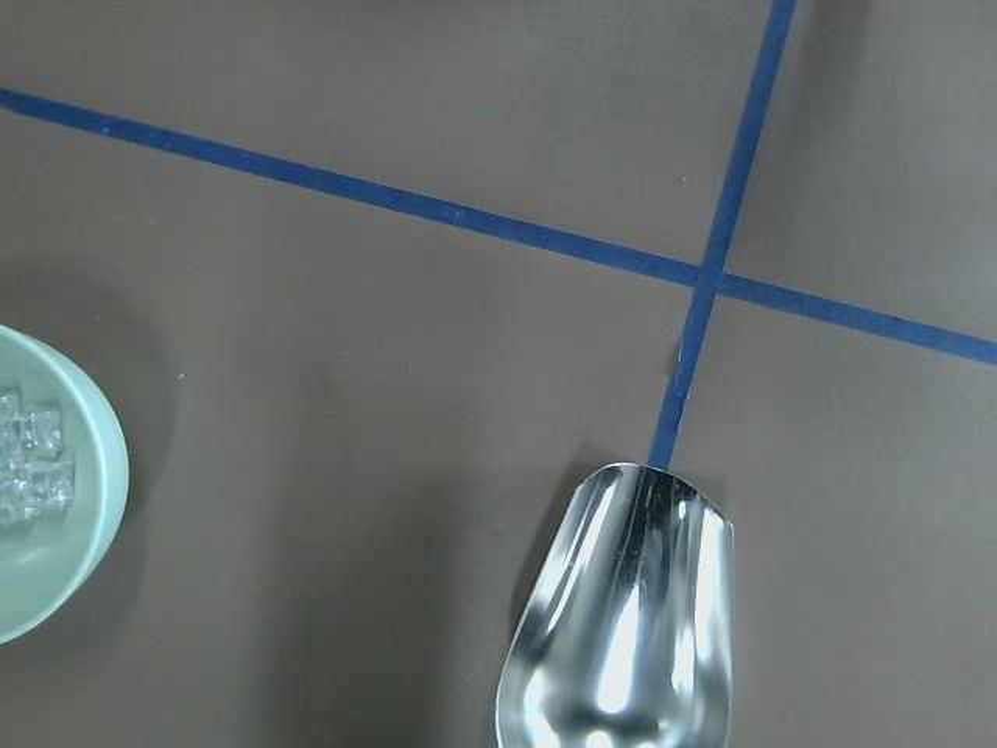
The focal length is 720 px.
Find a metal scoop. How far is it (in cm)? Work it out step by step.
Location: (622, 624)
Opposite edges: (525, 605), (731, 605)
Size in pixels = 731 − 525 = 206 px
Physical size ≈ 9.1 cm
Depth = focal length × physical size / size in pixels = 720 × 9.1 / 206 = 31.8 cm
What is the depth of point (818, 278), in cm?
32.7
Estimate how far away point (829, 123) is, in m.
0.325
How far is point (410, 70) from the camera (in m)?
0.331
